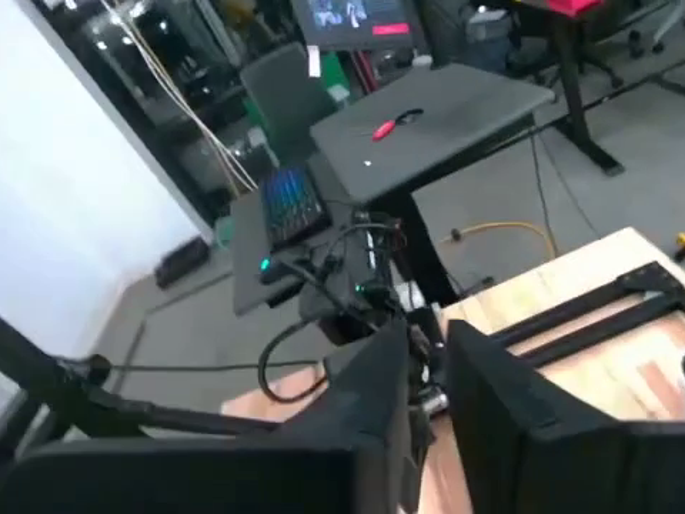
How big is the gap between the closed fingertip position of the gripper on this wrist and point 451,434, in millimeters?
543

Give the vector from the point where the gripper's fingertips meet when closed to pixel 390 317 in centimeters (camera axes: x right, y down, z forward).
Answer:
(3.8, 5.3, 43.5)

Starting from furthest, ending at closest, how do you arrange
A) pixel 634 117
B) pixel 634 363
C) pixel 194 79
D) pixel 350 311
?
pixel 194 79
pixel 634 117
pixel 634 363
pixel 350 311

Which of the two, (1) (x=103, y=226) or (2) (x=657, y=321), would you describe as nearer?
(2) (x=657, y=321)

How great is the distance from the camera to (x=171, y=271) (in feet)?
11.53

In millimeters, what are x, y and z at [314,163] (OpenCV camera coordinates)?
(-80, -278, 1393)

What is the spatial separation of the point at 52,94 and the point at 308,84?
1.61 m

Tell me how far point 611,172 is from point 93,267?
3.35 m

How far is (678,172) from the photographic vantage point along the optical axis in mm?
1954

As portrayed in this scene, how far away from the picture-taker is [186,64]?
326.4cm

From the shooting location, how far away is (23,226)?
9.940 ft

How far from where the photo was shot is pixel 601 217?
77.77 inches

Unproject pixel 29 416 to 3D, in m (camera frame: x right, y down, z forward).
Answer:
(-0.493, 0.252, 0.766)

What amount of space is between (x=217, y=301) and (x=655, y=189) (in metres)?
2.51

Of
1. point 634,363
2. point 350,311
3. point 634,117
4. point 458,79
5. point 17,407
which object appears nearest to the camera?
point 350,311

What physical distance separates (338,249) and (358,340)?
0.814 ft

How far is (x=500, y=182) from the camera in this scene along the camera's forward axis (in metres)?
2.55

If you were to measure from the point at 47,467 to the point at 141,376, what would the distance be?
3.03m

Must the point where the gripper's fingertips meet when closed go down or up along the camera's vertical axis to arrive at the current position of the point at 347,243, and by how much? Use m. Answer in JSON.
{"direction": "up", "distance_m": 0.039}

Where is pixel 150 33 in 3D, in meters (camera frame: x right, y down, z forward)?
(-1.255, -1.468, 3.131)

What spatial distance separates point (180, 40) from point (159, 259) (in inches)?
60.98

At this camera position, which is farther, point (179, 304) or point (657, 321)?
point (179, 304)

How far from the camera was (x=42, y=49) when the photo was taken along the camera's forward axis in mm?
2968

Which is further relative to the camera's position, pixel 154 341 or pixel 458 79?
pixel 154 341

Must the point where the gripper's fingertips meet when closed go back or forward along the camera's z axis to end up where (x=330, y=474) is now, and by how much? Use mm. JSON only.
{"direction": "back", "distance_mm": 72}

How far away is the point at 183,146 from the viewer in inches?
141.54

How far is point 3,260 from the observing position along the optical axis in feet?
9.46
